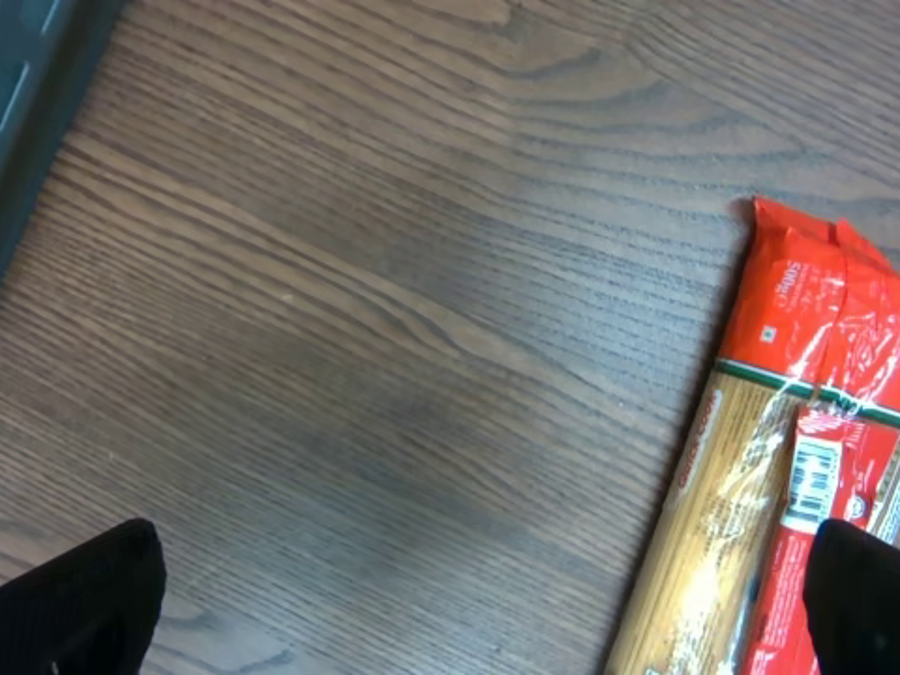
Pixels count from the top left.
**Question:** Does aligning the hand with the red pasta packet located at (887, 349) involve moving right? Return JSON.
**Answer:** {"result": true}

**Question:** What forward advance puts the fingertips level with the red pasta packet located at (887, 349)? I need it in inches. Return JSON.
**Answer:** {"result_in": 4.7}

